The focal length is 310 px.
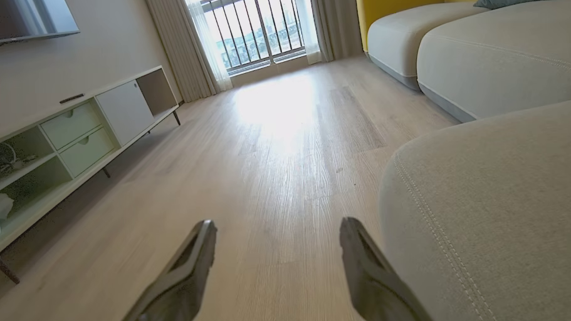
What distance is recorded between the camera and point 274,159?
1.459 metres

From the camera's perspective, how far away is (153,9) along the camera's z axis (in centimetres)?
312.9

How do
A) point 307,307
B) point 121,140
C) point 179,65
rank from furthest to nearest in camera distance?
point 179,65 > point 121,140 > point 307,307

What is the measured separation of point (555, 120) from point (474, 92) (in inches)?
27.09

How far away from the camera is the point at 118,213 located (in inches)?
55.46

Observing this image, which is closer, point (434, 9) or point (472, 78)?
point (472, 78)

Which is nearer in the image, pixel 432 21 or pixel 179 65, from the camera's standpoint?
pixel 432 21

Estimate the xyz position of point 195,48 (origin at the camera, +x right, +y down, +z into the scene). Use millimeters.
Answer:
(-949, -1176, 3273)

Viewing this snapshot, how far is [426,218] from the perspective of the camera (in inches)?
14.24

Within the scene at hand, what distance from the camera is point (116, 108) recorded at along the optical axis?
5.951ft

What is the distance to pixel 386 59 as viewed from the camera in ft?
6.543

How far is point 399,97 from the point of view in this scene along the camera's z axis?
5.659ft

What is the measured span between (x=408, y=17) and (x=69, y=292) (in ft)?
7.018

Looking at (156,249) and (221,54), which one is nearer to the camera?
(156,249)

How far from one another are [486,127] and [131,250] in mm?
1121

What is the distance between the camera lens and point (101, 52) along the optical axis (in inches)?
90.71

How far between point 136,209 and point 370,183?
1032 mm

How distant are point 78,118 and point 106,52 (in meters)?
1.087

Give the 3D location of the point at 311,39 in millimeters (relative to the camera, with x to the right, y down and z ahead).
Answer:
(282, -1310, 3422)

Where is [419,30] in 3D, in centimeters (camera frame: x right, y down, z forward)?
(65.1, -63.3, 155.8)

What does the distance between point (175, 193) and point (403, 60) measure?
1340 mm

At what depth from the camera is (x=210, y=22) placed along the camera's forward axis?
134.79 inches

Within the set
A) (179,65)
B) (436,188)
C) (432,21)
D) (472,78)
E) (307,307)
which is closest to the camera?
(436,188)
